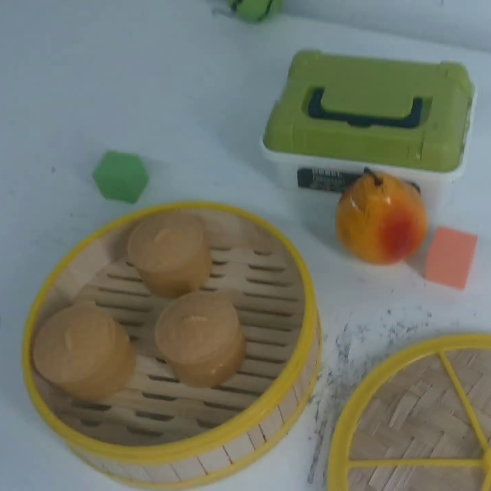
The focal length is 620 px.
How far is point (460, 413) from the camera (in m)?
0.447
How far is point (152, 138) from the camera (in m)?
0.720
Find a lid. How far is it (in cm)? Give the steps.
Location: (365, 110)
Endpoints: (281, 96), (468, 120)
Span in the image = √((468 − 281)² + (120 − 96)²) = 189 px
Actual span ≈ 17.8 cm
Depth = focal length × actual span / span in the image = 620 × 17.8 / 189 = 58.4 cm
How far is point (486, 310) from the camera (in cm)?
53.6
